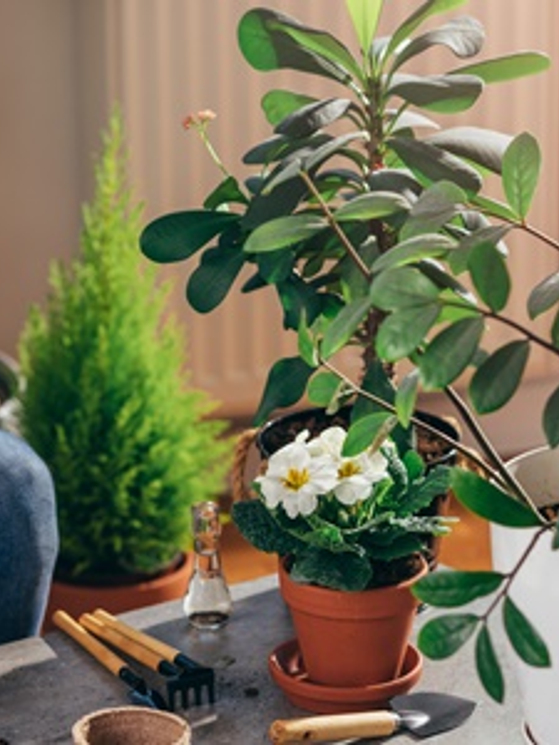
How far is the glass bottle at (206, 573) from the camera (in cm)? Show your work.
Edge pixels: (207, 501), (207, 630)
Real span ≈ 11.3 cm
Span in pixels = 630 - 501 = 129 px
Focal length ≈ 1980 px
Distance = focal length · real span / span in pixels = 1980 · 11.3 / 129 = 173.4 cm
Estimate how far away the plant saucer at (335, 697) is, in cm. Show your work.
Edge pixels: (268, 669), (422, 676)
Real span ≈ 12.2 cm
Span in pixels = √((422 - 268)² + (676 - 669)²) = 154 px
Distance = focal length · real span / span in pixels = 1980 · 12.2 / 154 = 156.9 cm
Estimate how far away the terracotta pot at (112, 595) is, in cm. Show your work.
Edge pixels: (46, 608), (193, 571)
Real span ≈ 20.3 cm
Span in pixels = √((193 - 46)² + (608 - 571)²) = 152 px
Distance = focal length · real span / span in pixels = 1980 · 20.3 / 152 = 264.4 cm
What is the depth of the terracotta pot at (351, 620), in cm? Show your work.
Edge pixels: (278, 571), (428, 571)
Real span ≈ 11.8 cm
Span in pixels = 428 - 278 = 150 px
Distance = focal length · real span / span in pixels = 1980 · 11.8 / 150 = 155.8 cm
